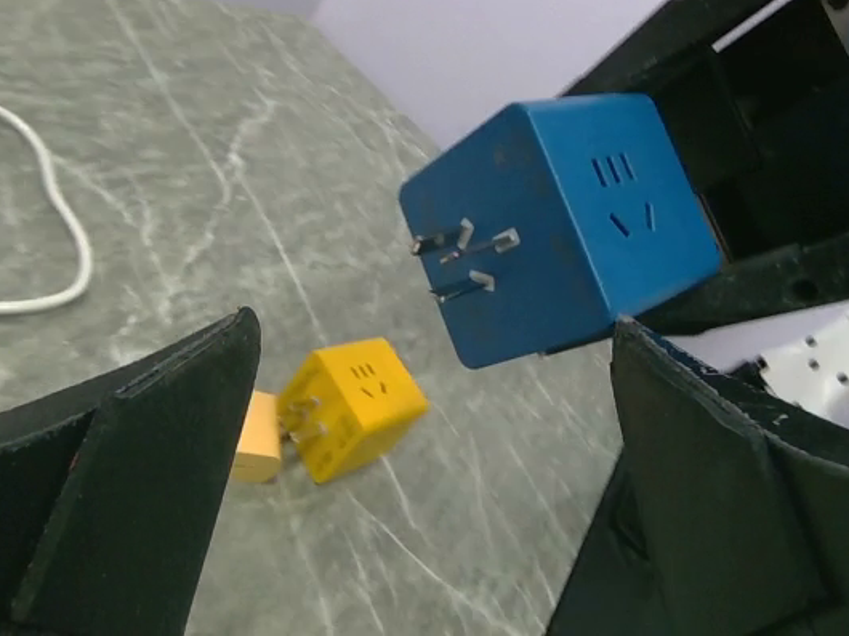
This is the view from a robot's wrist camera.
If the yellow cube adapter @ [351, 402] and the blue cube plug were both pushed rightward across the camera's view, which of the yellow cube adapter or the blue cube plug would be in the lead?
The blue cube plug.
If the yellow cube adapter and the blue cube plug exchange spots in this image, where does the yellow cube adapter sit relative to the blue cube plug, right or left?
Right.
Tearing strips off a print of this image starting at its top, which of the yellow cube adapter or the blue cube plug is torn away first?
The blue cube plug.
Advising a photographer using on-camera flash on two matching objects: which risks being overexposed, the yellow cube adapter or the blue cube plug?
The blue cube plug.
